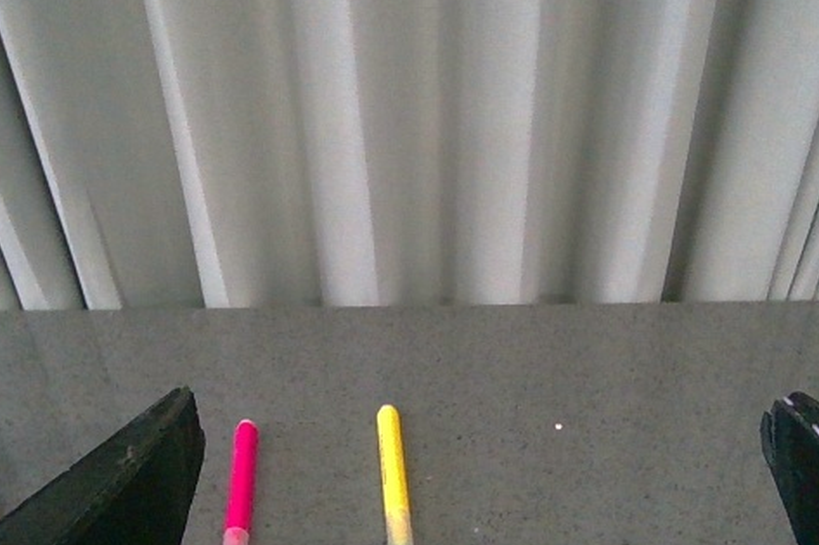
Horizontally, the yellow marker @ x=393, y=481 is offset from the gripper to the left.
Along where the gripper points, the separation between its tips and the pink pen @ x=239, y=490 is 9.2 inches.
The lateral move that lines the hand up with the pink pen @ x=239, y=490 is 4.9 inches to the left.
Along the tool axis, the yellow marker @ x=393, y=481 sits beyond the tool tip by 9.6 inches.
